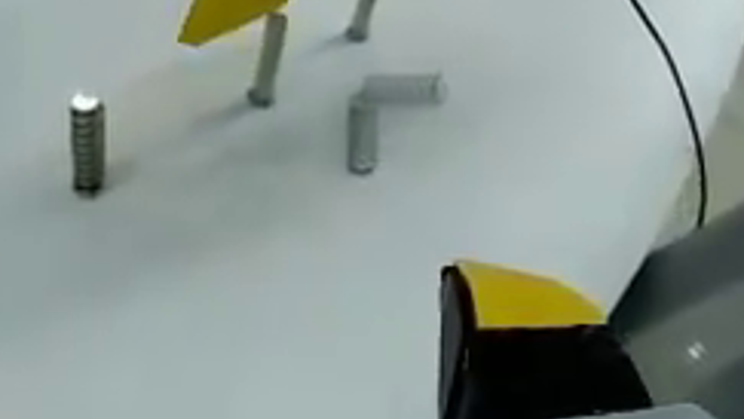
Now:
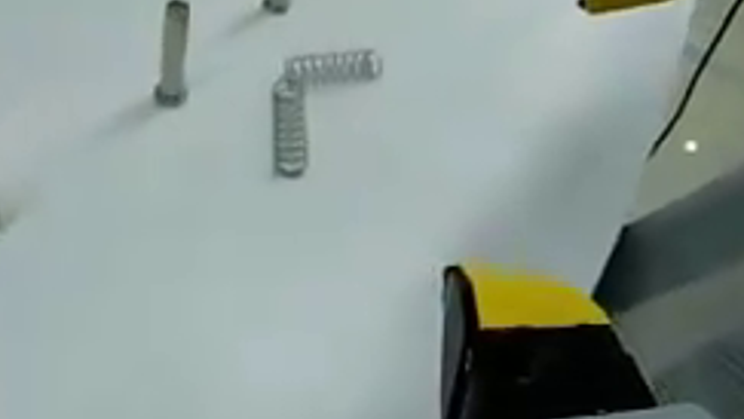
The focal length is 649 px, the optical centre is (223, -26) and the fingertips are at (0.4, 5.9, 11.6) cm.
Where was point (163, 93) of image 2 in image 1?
[255, 95]
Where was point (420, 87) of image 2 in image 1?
[486, 111]
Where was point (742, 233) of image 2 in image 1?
out of view
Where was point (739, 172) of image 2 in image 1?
out of view
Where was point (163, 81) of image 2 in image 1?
[256, 85]
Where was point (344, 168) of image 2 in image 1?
[408, 173]
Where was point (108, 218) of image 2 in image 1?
[199, 193]
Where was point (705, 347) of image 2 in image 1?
[713, 361]
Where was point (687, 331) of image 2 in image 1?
[697, 347]
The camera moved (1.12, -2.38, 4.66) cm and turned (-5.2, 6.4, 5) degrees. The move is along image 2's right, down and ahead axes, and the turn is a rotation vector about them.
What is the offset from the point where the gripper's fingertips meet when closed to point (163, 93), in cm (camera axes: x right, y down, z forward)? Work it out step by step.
Match in image 1: (255, 95)
Lens distortion: small
Without the rotation = (255, 95) rotated by (5.2, -6.4, -5) degrees = (190, 35)
Shift in y = 35 - 93 = -58 px
Pixels from centre = 35 - (-26) = 61 px
Depth = (focal length * move down - pixels from centre * move ahead) / shift = (649 * (-2.38) - 61 * 4.66) / (-58) = (-1544.62 - 284.26) / (-58) = -1828.88 / (-58) = 31.5 cm
Right of the camera = (x - centre x) * depth / focal length = (163 - 223) * 31.5 / 649 = -2.9 cm
Down from the camera = (y - centre y) * depth / focal length = (93 - (-26)) * 31.5 / 649 = 5.8 cm
Offset = (right, down, depth) - fingertips = (-2.9, 5.8, 31.5) - (0.4, 5.9, 11.6) = (-3.3, -0.1, 19.9) cm
Between the fingers? no
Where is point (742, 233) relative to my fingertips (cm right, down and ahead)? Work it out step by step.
Match in image 1: out of view, so can't triangulate
Depth by eye ≈ 20.3 cm
Right of the camera ≈ 23.3 cm
Down from the camera ≈ 11.6 cm
Offset = (right, down, depth) - fingertips = (23.3, 11.6, 20.3) - (0.4, 5.9, 11.6) = (22.9, 5.7, 8.7) cm
Between the fingers? no
